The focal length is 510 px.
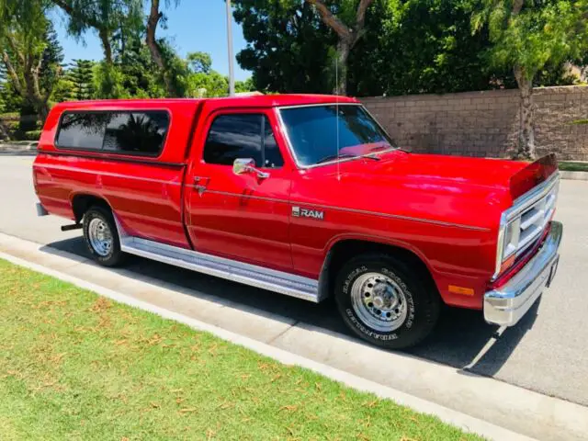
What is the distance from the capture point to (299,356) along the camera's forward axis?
394 centimetres

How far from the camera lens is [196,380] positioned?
3.62m

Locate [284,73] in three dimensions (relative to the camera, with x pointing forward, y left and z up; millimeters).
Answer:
(22531, 428, 6549)

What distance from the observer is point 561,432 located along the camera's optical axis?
3113 millimetres

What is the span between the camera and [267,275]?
4.70 m

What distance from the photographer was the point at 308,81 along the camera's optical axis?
22.6 meters

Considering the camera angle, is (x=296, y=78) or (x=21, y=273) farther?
(x=296, y=78)

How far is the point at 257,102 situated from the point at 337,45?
1712 cm

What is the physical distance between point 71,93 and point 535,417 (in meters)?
52.5

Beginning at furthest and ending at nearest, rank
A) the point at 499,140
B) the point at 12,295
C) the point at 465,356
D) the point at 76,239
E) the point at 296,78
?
the point at 296,78
the point at 499,140
the point at 76,239
the point at 12,295
the point at 465,356

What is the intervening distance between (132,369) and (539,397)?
9.58 feet

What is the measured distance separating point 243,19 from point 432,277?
71.5ft

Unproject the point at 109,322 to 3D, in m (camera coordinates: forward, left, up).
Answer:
(4.63, 1.68, -0.93)

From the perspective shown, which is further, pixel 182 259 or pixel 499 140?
pixel 499 140

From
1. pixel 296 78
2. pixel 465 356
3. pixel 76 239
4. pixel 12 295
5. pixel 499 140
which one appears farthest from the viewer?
pixel 296 78

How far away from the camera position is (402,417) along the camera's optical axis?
3123 millimetres

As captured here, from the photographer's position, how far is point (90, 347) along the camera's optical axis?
13.7ft

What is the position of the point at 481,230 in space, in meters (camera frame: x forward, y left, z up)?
(3.40, -1.26, -0.06)

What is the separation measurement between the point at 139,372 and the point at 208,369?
51cm

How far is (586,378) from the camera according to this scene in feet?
12.1

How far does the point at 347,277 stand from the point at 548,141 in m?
15.8

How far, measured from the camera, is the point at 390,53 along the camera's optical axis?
821 inches

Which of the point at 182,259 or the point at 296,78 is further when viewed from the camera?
the point at 296,78
